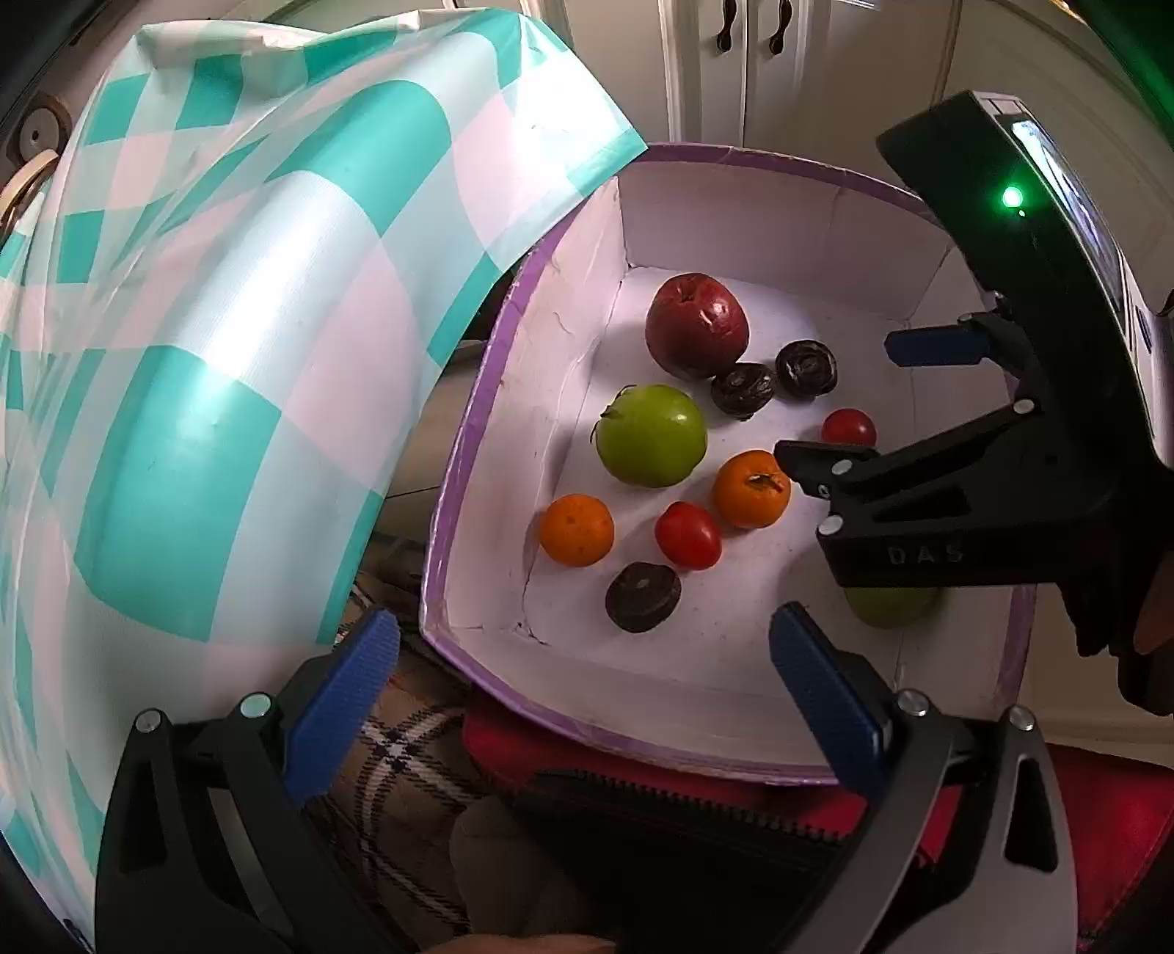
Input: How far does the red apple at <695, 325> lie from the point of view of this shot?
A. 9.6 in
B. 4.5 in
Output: A. 9.6 in
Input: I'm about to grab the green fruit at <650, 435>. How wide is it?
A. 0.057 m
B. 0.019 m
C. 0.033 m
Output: A. 0.057 m
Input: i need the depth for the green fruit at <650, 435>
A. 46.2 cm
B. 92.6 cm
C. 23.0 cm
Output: C. 23.0 cm
